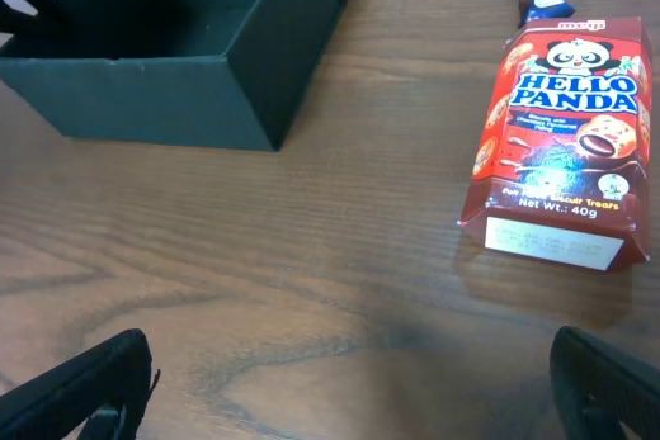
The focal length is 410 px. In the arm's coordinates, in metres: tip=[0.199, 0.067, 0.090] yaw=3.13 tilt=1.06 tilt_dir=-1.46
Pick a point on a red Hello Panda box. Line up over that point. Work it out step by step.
Red Hello Panda box: at (557, 197)
Where the gripper would land: (396, 426)
Error right in the image ≈ 0.079 m
Error up in the image ≈ 0.079 m
Image right, in the arm's axes = (cos(yaw), sin(yaw)) = (cos(3.13), sin(3.13)) = (-1.000, 0.012)
Image up, in the arm's axes = (-sin(yaw), cos(yaw)) = (-0.012, -1.000)
Move = error right × image right + error up × image up = 0.079 × (-1.000, 0.012) + 0.079 × (-0.012, -1.000) = (-0.080, -0.078) m
Goal = tip + move = (0.199, 0.067) + (-0.080, -0.078) = (0.119, -0.011) m
Length of the move = √((-0.080)² + (-0.078)²) = 0.112 m
Lined up before the move (within 0.02 m)? 0.112 ≥ 0.02, so no
